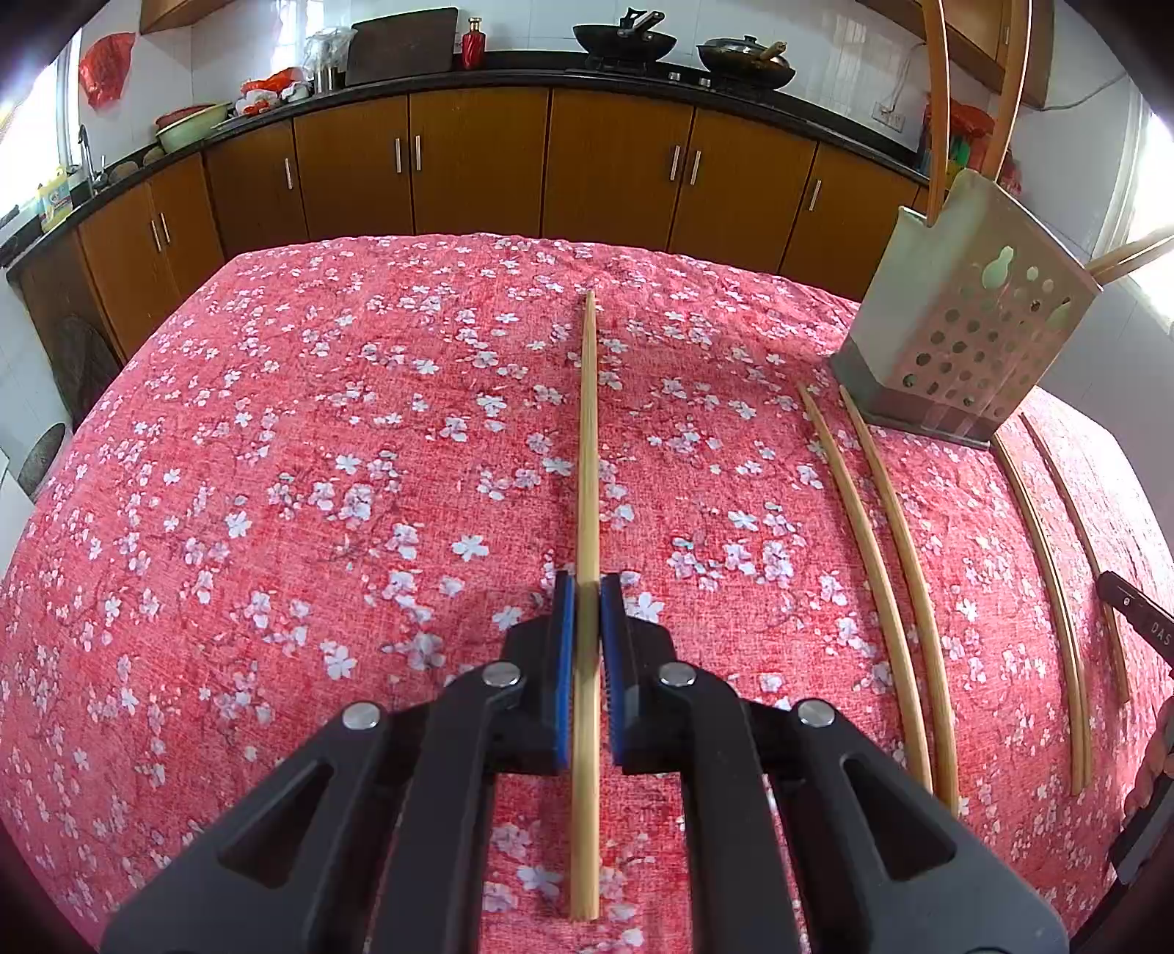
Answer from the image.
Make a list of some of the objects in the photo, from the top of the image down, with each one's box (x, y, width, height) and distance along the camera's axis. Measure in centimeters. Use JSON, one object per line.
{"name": "wooden cabinet", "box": [409, 87, 141, 150], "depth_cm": 96.0}
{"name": "wooden cabinet", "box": [542, 90, 151, 160], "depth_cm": 101.2}
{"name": "wooden cabinet", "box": [294, 96, 120, 144], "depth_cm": 91.3}
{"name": "wooden cabinet", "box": [668, 109, 148, 164], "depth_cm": 102.2}
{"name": "wooden cabinet", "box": [781, 144, 138, 157], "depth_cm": 106.3}

